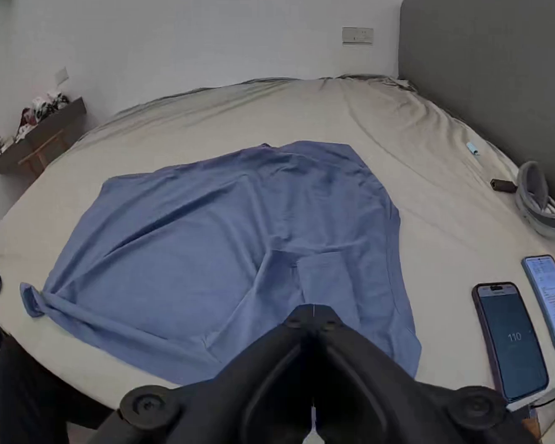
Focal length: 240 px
Operator: Which is the far one, pixel (347, 205) or pixel (137, 375)?
Robot: Pixel (347, 205)
Operator: Distance to pixel (445, 120) exceeds distance to pixel (513, 291) by how much, in cm?
Robot: Approximately 42.2 cm
Operator: From pixel (248, 22), how far is pixel (513, 291), in cm?
Robot: Approximately 155.4 cm
Operator: How much farther from the camera is pixel (194, 156) than pixel (248, 258), in cm?
Robot: Approximately 27.6 cm
Operator: Give me the range from the camera to pixel (248, 22). Report lengths in cm.
Robot: Approximately 102.8 cm
Operator: Pixel (194, 156) from pixel (137, 375), distance, in cm?
Robot: Approximately 53.1 cm
